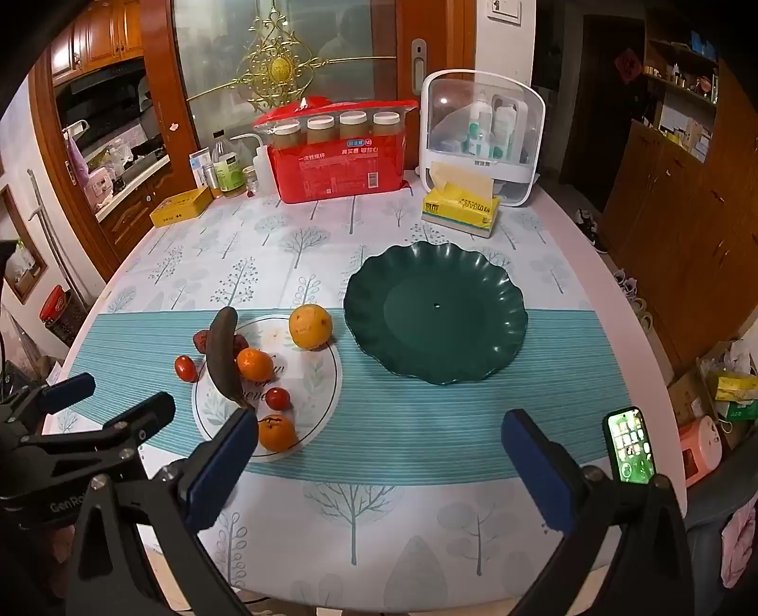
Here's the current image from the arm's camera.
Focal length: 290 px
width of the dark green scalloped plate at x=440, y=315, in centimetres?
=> 23.5 cm
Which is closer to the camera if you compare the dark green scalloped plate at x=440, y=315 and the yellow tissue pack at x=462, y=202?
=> The dark green scalloped plate
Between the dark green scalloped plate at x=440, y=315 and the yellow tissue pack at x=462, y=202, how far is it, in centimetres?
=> 23.8 cm
